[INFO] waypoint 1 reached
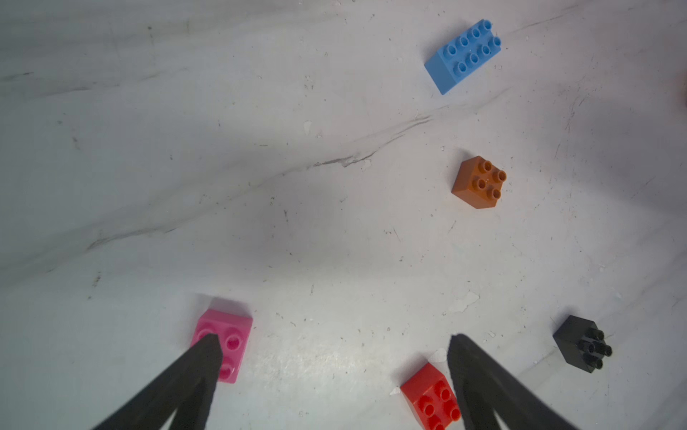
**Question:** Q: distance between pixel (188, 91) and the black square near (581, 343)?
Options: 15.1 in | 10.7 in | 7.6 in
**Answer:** 15.1 in

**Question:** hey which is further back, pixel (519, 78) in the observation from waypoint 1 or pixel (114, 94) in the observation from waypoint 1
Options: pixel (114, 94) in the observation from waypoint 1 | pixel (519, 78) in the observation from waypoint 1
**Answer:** pixel (519, 78) in the observation from waypoint 1

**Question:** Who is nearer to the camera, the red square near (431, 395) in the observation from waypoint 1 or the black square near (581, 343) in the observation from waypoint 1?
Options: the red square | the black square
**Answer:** the red square

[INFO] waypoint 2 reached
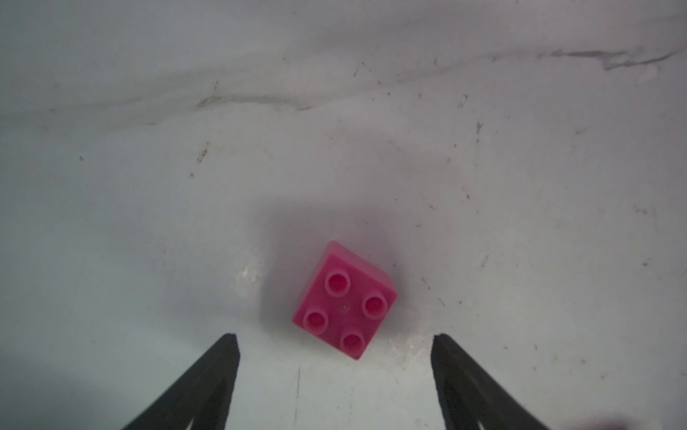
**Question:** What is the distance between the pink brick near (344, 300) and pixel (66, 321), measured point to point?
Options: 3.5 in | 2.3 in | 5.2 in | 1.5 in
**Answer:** 5.2 in

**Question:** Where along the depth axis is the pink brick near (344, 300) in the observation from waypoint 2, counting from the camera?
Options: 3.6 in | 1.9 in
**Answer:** 3.6 in

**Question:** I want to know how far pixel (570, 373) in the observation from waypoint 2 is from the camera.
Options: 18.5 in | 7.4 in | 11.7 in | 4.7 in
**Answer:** 4.7 in

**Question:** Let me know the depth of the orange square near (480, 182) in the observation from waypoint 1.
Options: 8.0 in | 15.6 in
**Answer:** 8.0 in

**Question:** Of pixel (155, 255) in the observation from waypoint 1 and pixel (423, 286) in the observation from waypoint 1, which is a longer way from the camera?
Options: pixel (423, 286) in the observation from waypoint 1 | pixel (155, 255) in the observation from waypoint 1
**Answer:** pixel (423, 286) in the observation from waypoint 1

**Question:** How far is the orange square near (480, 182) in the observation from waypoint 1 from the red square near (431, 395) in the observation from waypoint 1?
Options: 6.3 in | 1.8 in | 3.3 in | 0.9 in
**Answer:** 6.3 in

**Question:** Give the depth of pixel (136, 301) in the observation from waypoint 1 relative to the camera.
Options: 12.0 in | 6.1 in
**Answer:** 6.1 in

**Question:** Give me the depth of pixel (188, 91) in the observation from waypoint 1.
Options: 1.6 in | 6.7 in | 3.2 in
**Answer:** 6.7 in

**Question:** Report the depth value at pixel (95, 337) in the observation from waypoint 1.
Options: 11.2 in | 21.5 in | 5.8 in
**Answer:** 5.8 in

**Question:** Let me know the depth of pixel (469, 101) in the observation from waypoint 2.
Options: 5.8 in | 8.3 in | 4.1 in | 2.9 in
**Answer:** 4.1 in

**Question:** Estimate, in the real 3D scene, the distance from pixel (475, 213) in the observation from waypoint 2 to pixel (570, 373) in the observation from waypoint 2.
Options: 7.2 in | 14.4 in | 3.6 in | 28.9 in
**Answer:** 3.6 in

